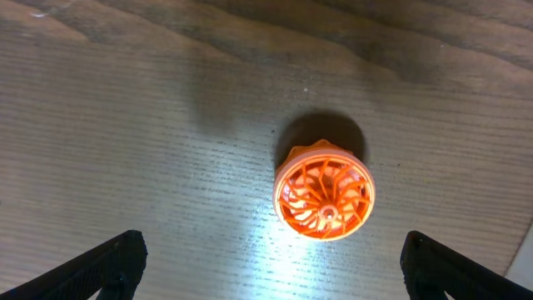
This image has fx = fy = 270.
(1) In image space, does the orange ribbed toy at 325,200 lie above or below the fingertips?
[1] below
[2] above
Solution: [2]
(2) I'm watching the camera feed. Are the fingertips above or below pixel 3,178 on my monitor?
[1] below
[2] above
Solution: [1]
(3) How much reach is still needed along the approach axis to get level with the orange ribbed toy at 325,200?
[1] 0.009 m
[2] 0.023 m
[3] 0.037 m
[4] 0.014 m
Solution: [3]
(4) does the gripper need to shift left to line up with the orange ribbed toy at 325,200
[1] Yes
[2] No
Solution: [2]
